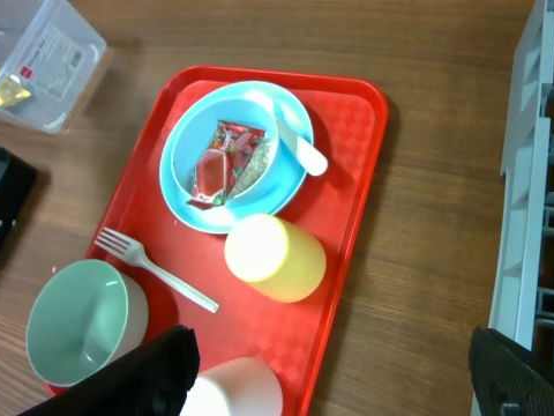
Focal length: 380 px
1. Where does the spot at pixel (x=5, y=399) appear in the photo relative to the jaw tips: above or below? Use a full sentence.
The spot at pixel (x=5, y=399) appears below the jaw tips in the photo.
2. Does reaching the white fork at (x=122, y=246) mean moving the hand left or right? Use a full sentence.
In this image, the white fork at (x=122, y=246) sits on the gripper's left.
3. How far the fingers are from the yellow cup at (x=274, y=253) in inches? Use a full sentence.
From the fingertips, the distance to the yellow cup at (x=274, y=253) comes to 8.1 inches.
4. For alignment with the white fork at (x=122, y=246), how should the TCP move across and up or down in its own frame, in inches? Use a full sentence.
The in-plane displacement from the gripper axis to the white fork at (x=122, y=246) amounts to 9.4 inches left and 5.7 inches down.
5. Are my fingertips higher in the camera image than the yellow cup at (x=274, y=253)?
No.
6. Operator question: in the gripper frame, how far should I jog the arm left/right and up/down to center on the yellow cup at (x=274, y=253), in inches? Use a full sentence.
In gripper coordinates, pointing the fingers straight at the yellow cup at (x=274, y=253) calls for a shift of 1.9 inches left and 3.3 inches down.
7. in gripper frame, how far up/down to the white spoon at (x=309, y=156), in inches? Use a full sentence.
The up/down move of the end effector in its own frame that lines it up with the white spoon at (x=309, y=156) is 1.5 inches down.
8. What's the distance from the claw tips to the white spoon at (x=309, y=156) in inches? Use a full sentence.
The distance separating the white spoon at (x=309, y=156) from the fingertips is 11.4 inches.
